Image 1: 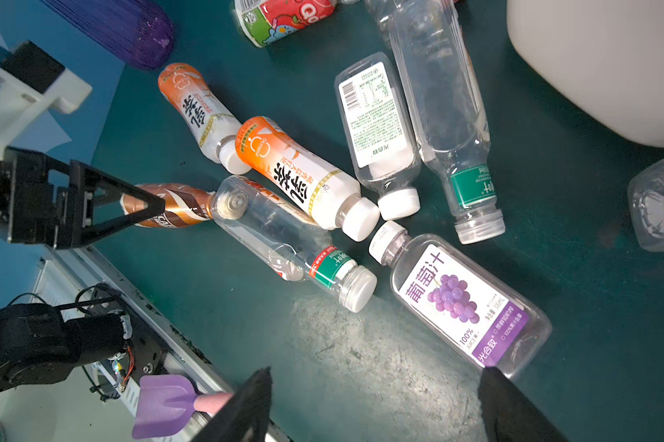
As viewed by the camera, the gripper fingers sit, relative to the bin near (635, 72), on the left.
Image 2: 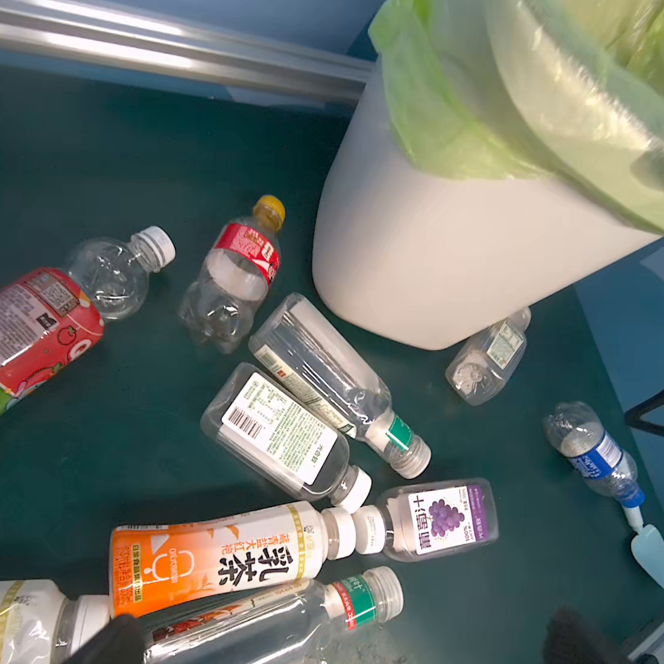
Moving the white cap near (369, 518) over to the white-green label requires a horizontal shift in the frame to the left.
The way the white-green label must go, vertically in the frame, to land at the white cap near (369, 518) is down.
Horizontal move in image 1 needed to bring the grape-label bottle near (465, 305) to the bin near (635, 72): right.
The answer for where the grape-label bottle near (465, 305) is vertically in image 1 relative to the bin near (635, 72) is down.
